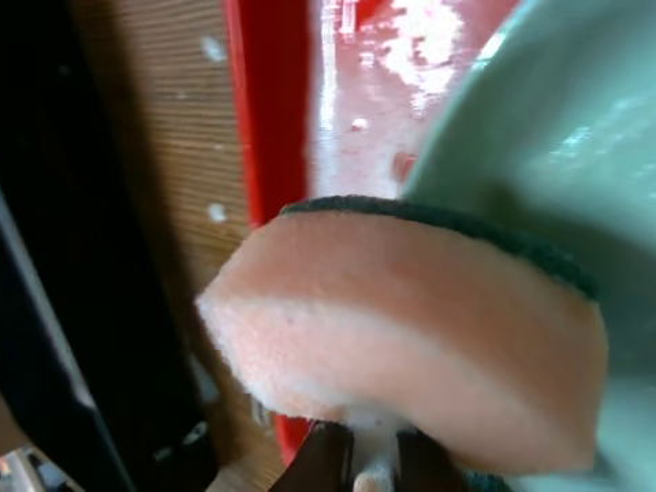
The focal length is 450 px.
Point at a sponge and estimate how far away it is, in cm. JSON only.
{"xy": [402, 347], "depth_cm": 7.2}
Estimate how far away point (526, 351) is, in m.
0.073
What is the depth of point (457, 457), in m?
0.078
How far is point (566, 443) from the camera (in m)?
0.073
